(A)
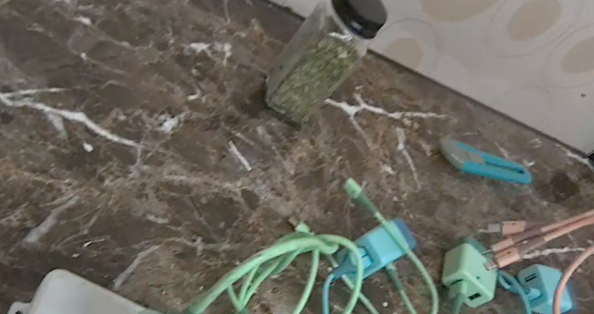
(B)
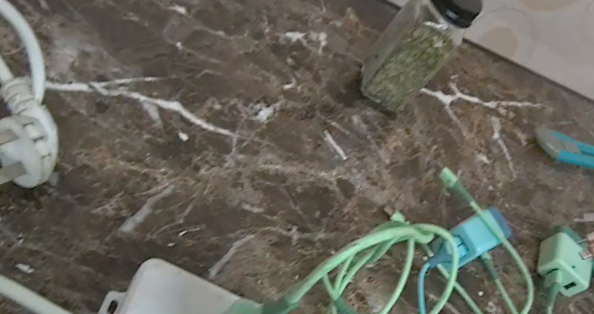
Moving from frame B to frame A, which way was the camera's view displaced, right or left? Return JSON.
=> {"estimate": "right"}
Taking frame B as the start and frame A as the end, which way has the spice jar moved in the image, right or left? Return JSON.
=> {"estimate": "left"}
